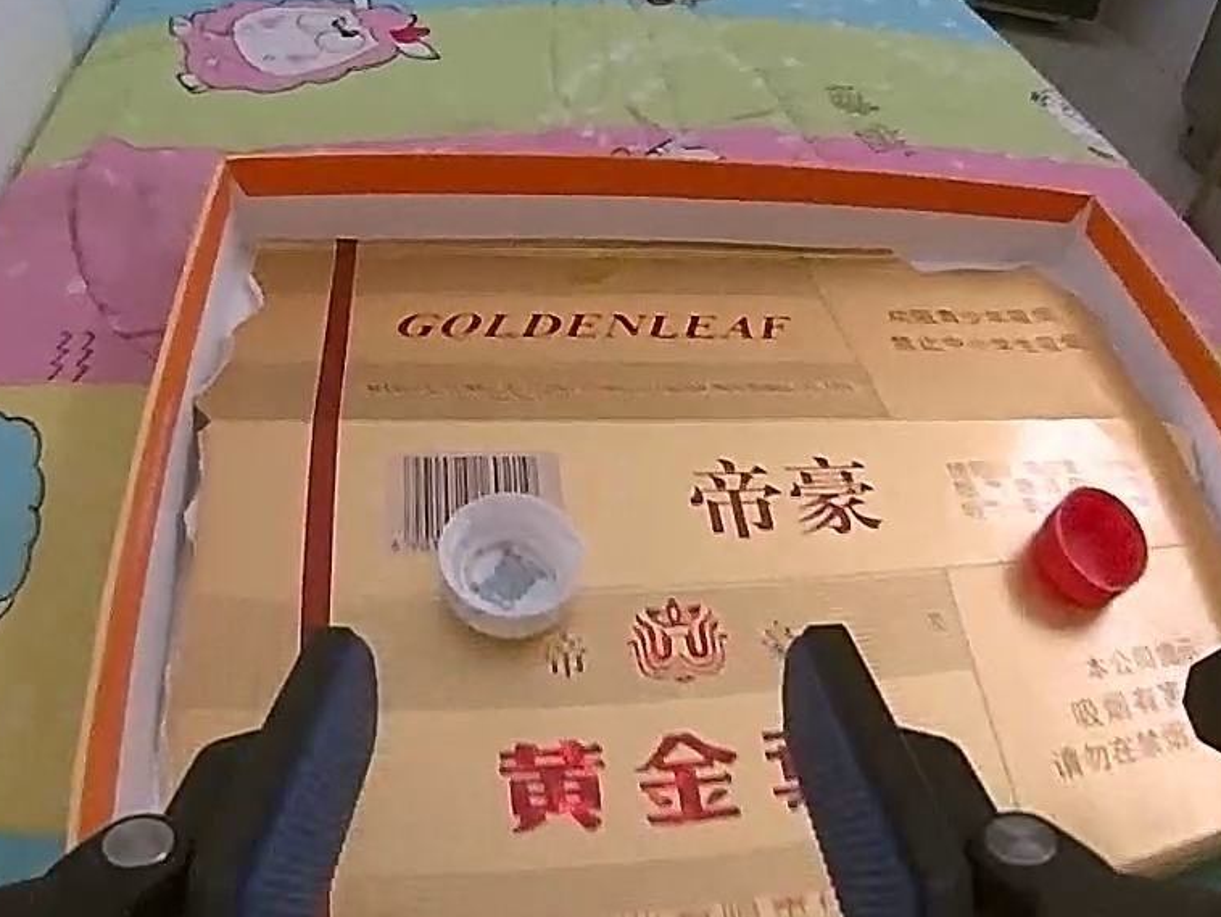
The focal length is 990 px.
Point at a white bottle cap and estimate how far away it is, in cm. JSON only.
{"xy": [509, 564], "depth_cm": 21.3}
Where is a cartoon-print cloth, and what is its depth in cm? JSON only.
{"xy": [471, 23], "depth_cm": 44.0}
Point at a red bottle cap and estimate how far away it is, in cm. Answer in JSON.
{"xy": [1086, 543], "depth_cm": 23.3}
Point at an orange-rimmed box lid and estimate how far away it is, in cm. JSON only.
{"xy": [1131, 278], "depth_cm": 30.4}
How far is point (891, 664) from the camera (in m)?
0.213
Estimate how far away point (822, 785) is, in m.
0.100
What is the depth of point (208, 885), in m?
0.071
